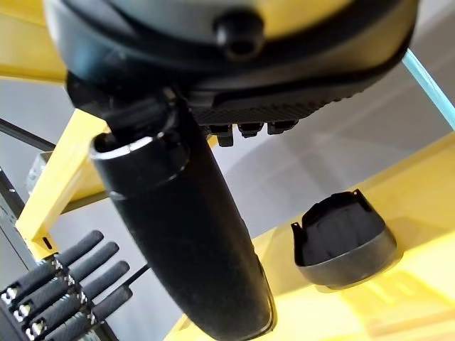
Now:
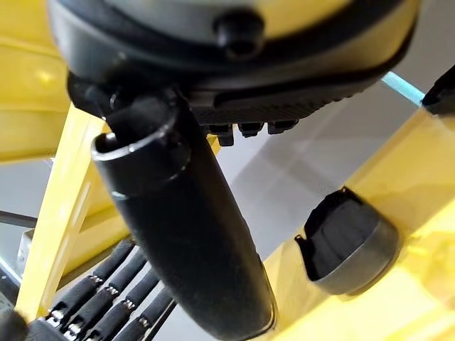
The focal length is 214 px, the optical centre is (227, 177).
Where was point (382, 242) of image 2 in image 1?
[377, 250]
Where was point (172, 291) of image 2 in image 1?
on the gripper
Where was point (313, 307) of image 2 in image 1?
[292, 289]
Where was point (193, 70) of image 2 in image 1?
on the gripper
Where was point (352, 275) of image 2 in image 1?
[339, 272]
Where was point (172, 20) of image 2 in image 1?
on the gripper
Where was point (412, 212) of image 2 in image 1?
[415, 230]
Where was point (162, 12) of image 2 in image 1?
on the gripper
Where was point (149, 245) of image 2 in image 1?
on the gripper
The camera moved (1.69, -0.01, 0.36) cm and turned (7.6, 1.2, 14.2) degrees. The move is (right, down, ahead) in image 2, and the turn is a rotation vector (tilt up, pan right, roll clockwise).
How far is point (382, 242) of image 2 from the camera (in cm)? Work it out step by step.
Same point in image 1: (377, 250)
Lens distortion: small
Without the rotation = (377, 250) rotated by (-7.6, -1.2, -14.2) degrees = (394, 241)
Parallax in x = 394 − 382 = 12 px
Pixels from centre = 394 − 227 = 167 px
Depth = (focal length × move right − pixels from centre × move ahead) ÷ parallax = (214 × 1.69 − 167 × 0.36) ÷ 12 = (361.66 − 60.12) ÷ 12 = 301.54 ÷ 12 = 25.1 cm
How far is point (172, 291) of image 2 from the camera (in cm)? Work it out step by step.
Same point in image 1: it moves with the camera, so can't triangulate
Estimated depth ≈ 7.4 cm
